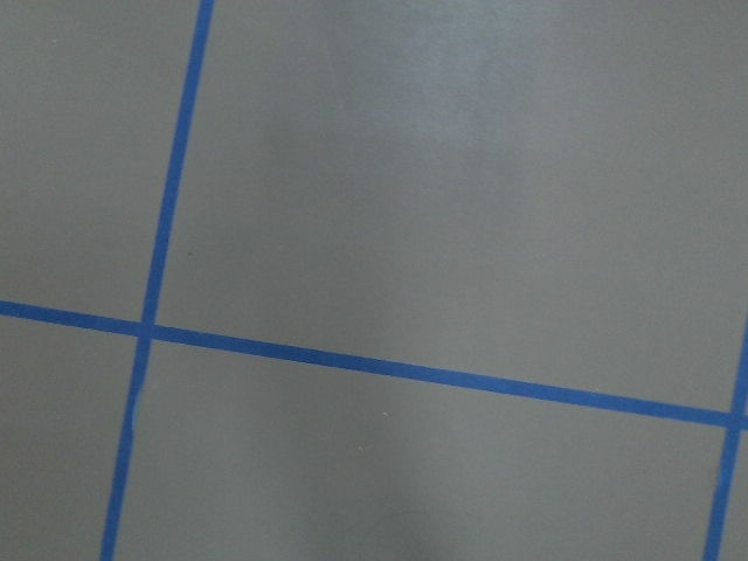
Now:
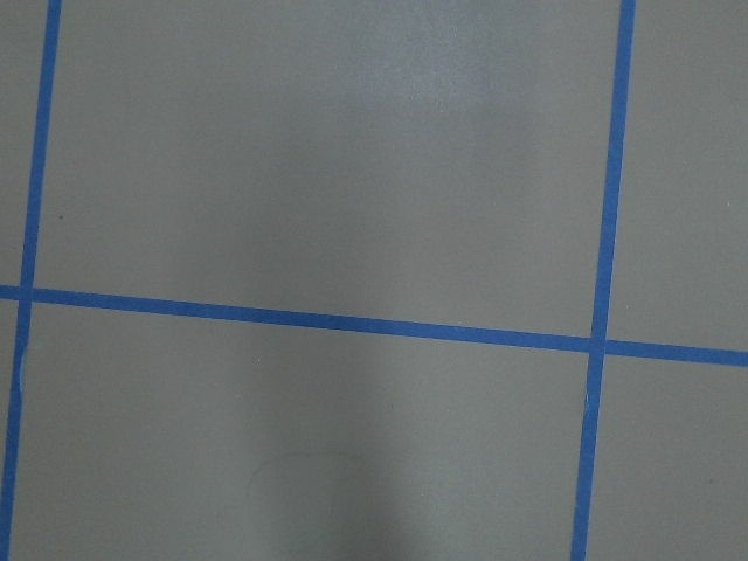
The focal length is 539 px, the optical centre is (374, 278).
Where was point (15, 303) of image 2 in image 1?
[135, 339]
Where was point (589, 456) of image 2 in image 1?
[718, 531]
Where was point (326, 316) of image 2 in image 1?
[458, 373]
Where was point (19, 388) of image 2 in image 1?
[132, 427]
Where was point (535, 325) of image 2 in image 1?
[672, 395]
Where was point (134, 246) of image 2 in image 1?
[263, 288]
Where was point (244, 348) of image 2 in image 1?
[371, 401]
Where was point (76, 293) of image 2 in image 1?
[199, 333]
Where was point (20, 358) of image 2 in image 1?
[136, 396]
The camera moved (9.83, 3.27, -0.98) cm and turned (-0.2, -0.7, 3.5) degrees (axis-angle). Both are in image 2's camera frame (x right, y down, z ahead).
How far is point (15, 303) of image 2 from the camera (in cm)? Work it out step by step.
In image 1: (135, 339)
Lens distortion: small
Corrected for the turn = (135, 339) rotated by (0.2, 0.7, -3.5) degrees = (147, 351)
Parallax in x = 147 - 15 = 132 px
Pixels from centre = 147 - 374 = -227 px
Depth = (focal length × move right - pixels from centre × move ahead) / parallax = (539 × 9.83 - (-227) × (-0.98)) / 132 = (5298.37 - 222.46) / 132 = 5075.91 / 132 = 38.5 cm
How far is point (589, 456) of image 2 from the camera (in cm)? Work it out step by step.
In image 1: (718, 531)
Lens distortion: small
Corrected for the turn = (718, 531) rotated by (0.2, 0.7, -3.5) degrees = (742, 509)
Parallax in x = 742 - 589 = 153 px
Pixels from centre = 742 - 374 = 368 px
Depth = (focal length × move right - pixels from centre × move ahead) / parallax = (539 × 9.83 - 368 × (-0.98)) / 153 = (5298.37 - (-360.64)) / 153 = 5659.01 / 153 = 37.0 cm
